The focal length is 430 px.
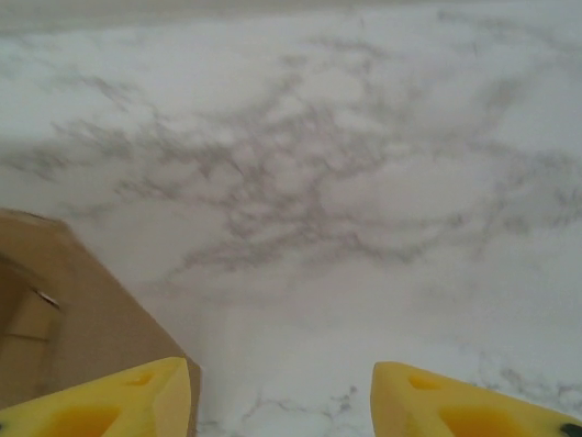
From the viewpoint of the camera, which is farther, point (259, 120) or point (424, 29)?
point (424, 29)

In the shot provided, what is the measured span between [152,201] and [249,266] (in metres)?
0.094

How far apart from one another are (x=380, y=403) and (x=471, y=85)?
1.082 feet

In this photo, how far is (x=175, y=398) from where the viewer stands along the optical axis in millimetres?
83

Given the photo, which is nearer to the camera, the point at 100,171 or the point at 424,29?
the point at 100,171

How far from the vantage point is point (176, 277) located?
0.290m

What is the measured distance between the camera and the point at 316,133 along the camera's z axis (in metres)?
0.341

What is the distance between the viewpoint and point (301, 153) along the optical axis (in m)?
0.333

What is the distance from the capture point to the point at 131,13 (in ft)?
1.447

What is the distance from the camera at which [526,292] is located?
26.7 centimetres

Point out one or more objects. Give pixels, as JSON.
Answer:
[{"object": "paper box", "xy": [48, 288]}]

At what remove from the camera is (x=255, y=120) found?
35.4 centimetres

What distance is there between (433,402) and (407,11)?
413mm

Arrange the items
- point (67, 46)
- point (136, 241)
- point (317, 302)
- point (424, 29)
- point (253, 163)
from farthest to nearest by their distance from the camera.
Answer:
point (67, 46) → point (424, 29) → point (253, 163) → point (136, 241) → point (317, 302)

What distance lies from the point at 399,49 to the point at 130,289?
0.978ft

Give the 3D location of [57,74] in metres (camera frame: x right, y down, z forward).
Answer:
(-0.223, -0.138, 0.403)

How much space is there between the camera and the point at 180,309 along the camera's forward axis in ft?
0.914

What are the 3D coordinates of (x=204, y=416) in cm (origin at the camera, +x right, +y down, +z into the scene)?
(-4.9, 11.3, 24.6)
